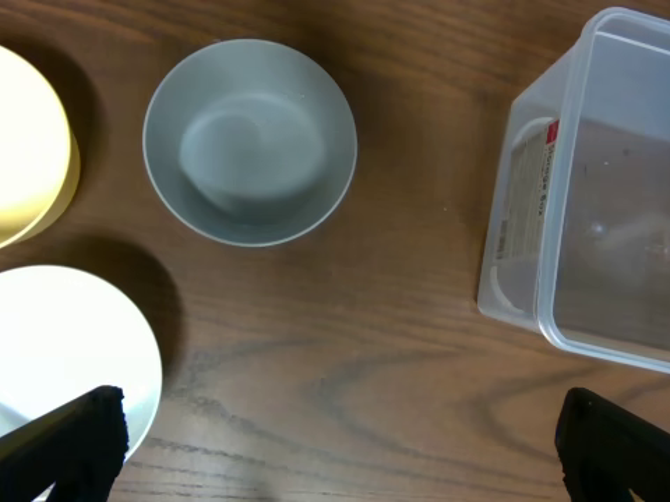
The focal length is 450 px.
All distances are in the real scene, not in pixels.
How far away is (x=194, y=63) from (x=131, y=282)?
5.45 inches

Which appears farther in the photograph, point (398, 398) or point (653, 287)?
point (653, 287)

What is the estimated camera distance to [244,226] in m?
0.294

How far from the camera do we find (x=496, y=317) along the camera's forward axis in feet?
1.002

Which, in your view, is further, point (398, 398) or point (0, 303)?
point (398, 398)

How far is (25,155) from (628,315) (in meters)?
0.429

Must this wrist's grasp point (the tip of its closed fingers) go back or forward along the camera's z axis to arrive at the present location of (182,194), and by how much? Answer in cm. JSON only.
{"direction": "forward", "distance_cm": 17.8}

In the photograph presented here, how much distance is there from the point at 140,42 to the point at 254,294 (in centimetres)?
18.2

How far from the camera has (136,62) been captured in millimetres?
294

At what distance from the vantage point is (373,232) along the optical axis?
0.311m

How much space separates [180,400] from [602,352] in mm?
244

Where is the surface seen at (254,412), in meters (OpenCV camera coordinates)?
(-0.052, 0.104, 0.291)

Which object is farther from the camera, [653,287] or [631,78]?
[653,287]

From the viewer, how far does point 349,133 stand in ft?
0.878

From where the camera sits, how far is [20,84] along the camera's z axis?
0.839 feet

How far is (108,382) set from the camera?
0.911 ft

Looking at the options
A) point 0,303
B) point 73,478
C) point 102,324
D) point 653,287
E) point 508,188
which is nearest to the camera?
point 73,478

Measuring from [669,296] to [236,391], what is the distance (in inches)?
12.86

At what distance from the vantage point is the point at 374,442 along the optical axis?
0.989 ft

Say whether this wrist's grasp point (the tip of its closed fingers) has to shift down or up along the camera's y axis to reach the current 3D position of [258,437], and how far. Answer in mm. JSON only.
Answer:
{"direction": "down", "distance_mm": 86}

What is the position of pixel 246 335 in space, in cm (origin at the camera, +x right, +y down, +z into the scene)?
(-5.7, 5.5, 29.3)

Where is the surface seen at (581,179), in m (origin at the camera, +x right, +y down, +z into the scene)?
(0.184, -0.054, 0.337)

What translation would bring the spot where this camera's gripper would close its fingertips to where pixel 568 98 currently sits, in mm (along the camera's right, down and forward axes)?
(119, -111, 132)

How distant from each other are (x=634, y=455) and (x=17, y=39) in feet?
1.204

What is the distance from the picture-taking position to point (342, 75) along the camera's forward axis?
0.315 m

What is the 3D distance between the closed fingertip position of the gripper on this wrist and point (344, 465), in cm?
22.9

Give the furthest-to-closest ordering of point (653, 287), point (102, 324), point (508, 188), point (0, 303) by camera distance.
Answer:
1. point (653, 287)
2. point (508, 188)
3. point (102, 324)
4. point (0, 303)
